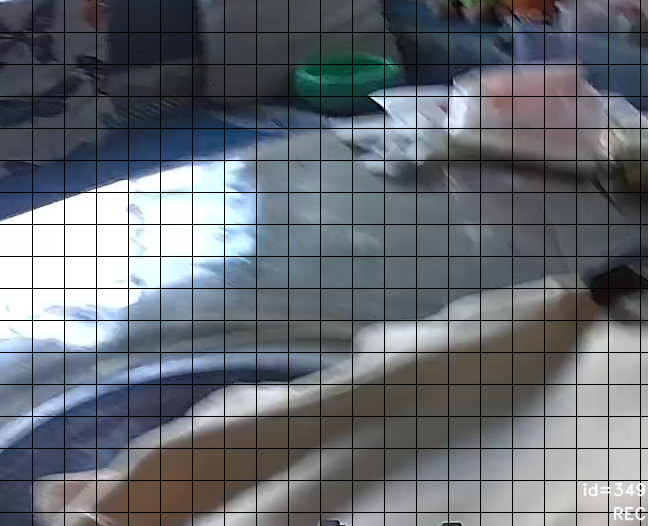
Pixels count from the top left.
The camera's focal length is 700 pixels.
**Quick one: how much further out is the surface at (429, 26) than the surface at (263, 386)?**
My estimate is 169.7 centimetres.

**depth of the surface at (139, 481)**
Around 20.2 centimetres.

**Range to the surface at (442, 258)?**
Its depth is about 39.6 centimetres.

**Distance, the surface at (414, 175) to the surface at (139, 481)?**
35.8 centimetres

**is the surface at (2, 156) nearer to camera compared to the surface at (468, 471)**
No.

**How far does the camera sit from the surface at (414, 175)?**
51.1 centimetres.

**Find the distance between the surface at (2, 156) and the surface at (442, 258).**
About 139.8 centimetres.

